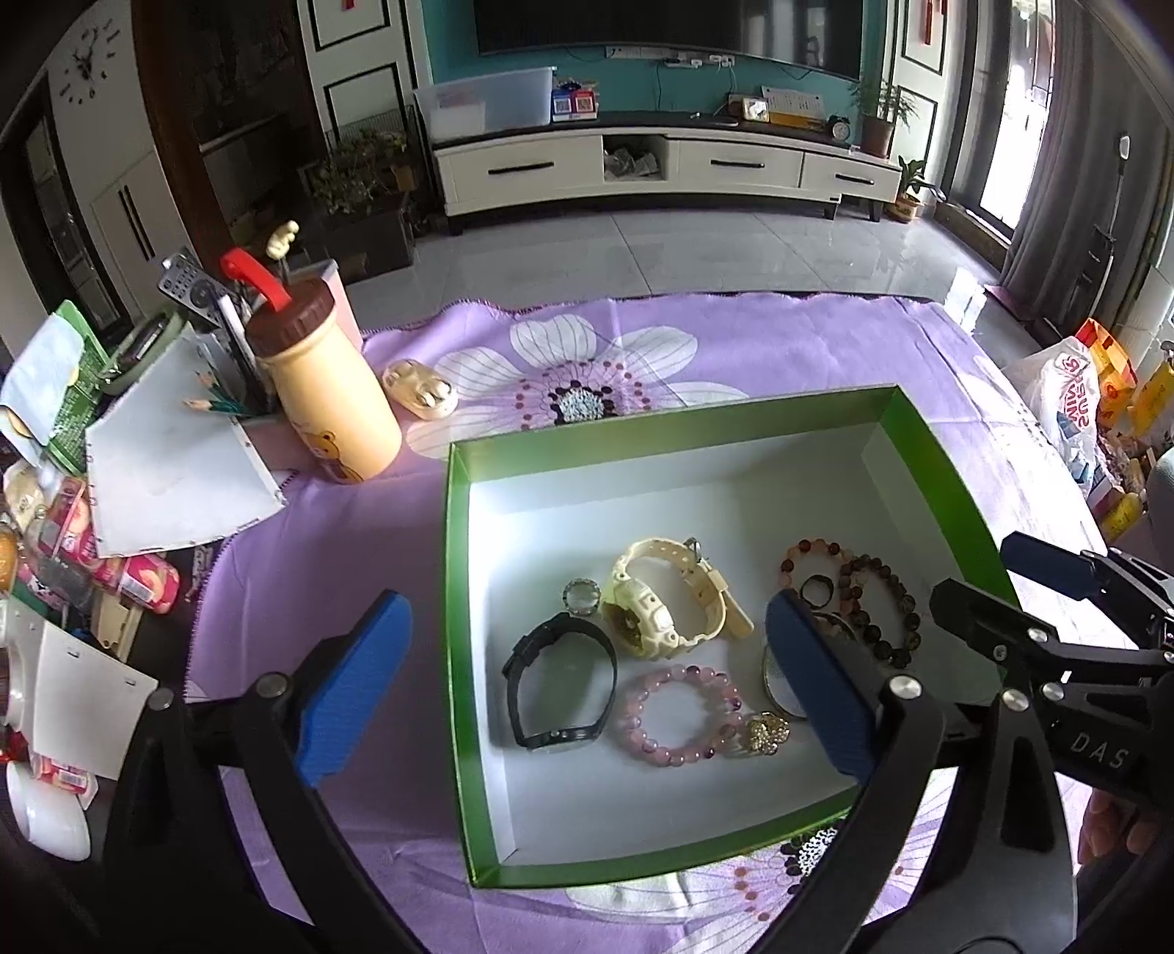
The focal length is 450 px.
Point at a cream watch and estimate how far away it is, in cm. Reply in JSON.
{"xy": [642, 621], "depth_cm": 19.5}
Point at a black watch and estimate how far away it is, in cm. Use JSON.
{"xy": [556, 627], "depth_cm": 21.7}
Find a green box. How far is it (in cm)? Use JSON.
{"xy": [544, 508], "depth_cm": 27.6}
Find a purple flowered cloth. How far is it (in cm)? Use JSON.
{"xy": [295, 581], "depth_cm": 25.1}
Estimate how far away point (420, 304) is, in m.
1.276
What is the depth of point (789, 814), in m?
0.154
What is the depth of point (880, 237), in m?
1.569
